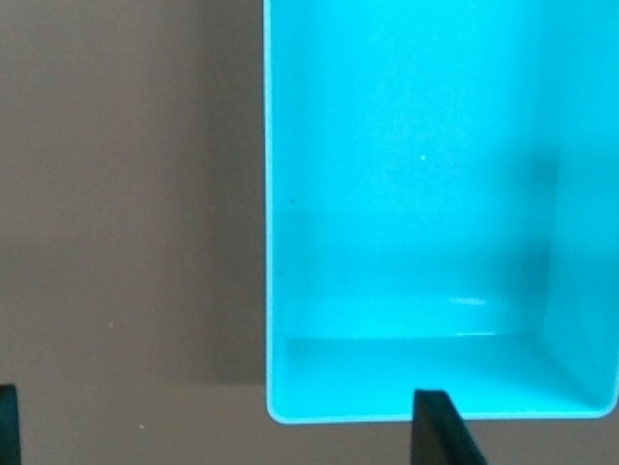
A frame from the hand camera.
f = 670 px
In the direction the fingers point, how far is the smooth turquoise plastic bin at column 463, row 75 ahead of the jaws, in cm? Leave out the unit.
34.5
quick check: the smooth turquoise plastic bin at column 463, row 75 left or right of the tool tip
right
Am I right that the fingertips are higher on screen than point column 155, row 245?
no
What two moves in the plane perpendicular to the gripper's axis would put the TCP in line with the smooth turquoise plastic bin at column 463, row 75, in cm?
16.1 to the right and 8.3 up
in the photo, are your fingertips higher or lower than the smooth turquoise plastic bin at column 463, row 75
lower
